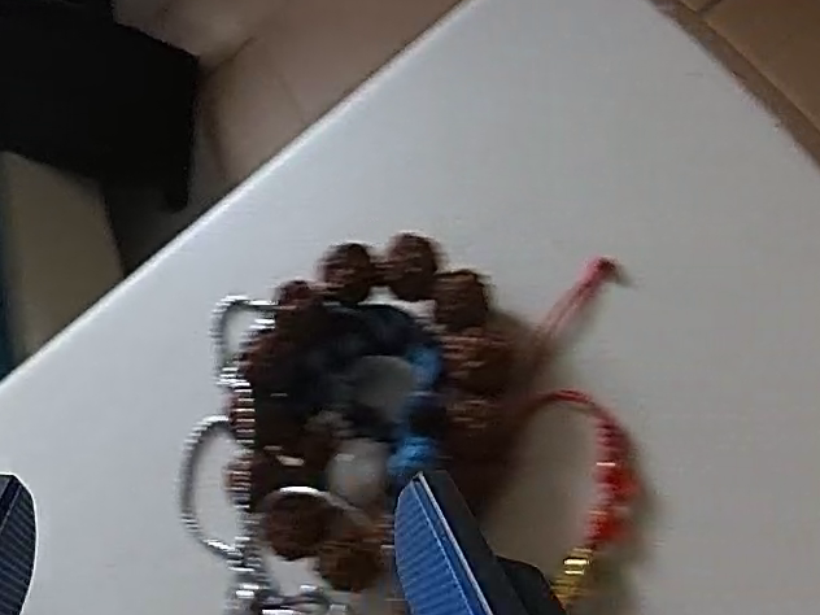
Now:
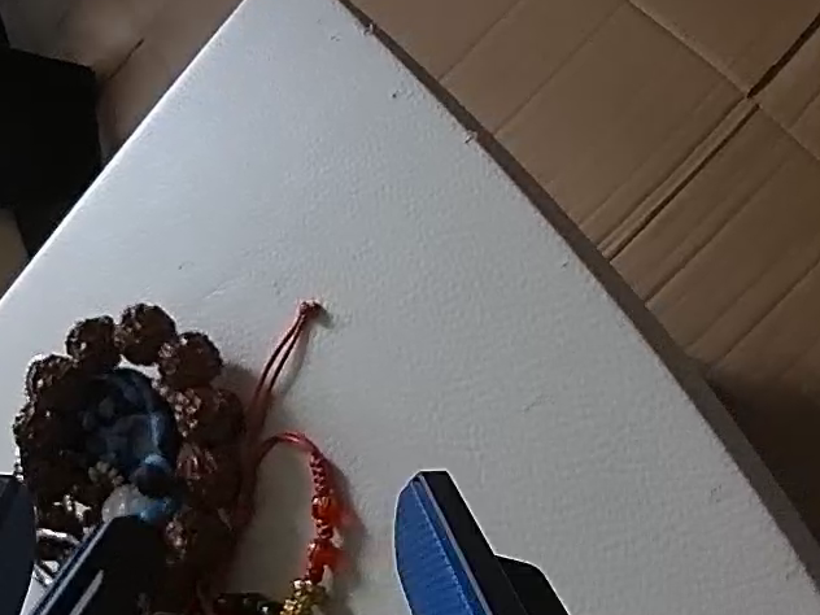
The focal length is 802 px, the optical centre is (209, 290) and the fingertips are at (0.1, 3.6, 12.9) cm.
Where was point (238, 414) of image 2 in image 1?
[507, 367]
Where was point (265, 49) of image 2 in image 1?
[532, 18]
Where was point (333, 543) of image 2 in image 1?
[616, 512]
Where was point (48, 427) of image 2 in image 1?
[281, 359]
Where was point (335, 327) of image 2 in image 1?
[629, 287]
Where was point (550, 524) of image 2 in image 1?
out of view
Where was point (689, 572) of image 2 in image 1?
out of view
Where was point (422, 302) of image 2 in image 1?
[723, 271]
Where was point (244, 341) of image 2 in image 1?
[515, 294]
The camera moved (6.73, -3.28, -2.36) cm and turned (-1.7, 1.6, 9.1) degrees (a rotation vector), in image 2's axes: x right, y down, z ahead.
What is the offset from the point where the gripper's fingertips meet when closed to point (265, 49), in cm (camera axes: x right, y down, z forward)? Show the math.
In image 1: (532, 18)
Lens distortion: too large to triangulate
Depth by eye ≈ 26.0 cm
Right of the camera ≈ 1.9 cm
Down from the camera ≈ -8.1 cm
Offset = (right, down, depth) − fingertips = (1.9, -8.1, 26.0) − (0.1, 3.6, 12.9) = (1.8, -11.7, 13.1) cm
Between the fingers? no
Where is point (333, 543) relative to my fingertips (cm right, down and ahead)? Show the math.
In image 1: (616, 512)
Lens distortion: too large to triangulate
Depth by eye ≈ 19.8 cm
Right of the camera ≈ 3.2 cm
Down from the camera ≈ 6.5 cm
Offset = (right, down, depth) − fingertips = (3.2, 6.5, 19.8) − (0.1, 3.6, 12.9) = (3.1, 2.9, 6.9) cm
Between the fingers? no
